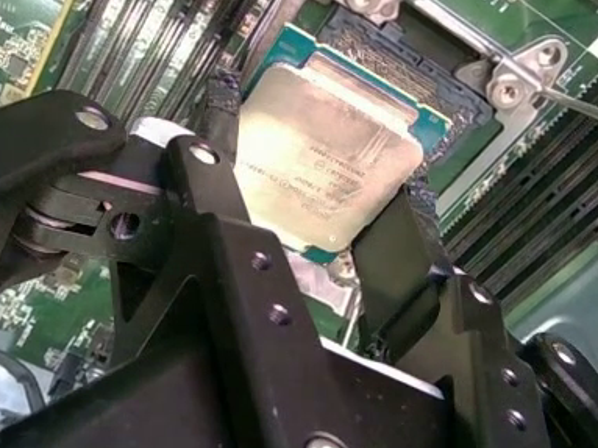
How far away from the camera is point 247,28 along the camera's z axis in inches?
6.06

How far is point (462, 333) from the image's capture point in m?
0.10

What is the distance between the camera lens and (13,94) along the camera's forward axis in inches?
6.42

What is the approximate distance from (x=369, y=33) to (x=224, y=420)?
11.2 cm

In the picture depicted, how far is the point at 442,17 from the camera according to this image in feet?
0.49

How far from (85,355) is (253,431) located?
0.18 meters

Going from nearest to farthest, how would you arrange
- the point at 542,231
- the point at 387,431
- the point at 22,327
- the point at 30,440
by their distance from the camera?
1. the point at 30,440
2. the point at 387,431
3. the point at 542,231
4. the point at 22,327

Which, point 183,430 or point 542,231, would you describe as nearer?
point 183,430

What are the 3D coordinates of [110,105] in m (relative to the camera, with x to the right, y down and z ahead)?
(-0.051, -0.032, 0.164)

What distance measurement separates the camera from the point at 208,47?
0.512 feet

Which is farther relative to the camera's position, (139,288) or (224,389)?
(139,288)

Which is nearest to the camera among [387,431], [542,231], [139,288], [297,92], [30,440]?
[30,440]

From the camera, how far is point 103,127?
0.337 ft

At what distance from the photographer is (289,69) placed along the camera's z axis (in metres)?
0.14

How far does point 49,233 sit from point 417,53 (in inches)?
4.03

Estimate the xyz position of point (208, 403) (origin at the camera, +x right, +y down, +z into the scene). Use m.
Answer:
(-0.010, 0.020, 0.070)

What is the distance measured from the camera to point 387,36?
0.15 meters

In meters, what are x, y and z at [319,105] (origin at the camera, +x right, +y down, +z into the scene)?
(0.004, -0.027, 0.139)

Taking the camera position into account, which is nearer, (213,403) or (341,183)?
(213,403)

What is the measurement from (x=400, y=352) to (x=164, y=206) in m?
0.05

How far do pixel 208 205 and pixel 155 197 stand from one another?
0.01m

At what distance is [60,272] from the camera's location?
20.1 cm

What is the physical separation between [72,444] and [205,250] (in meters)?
0.04
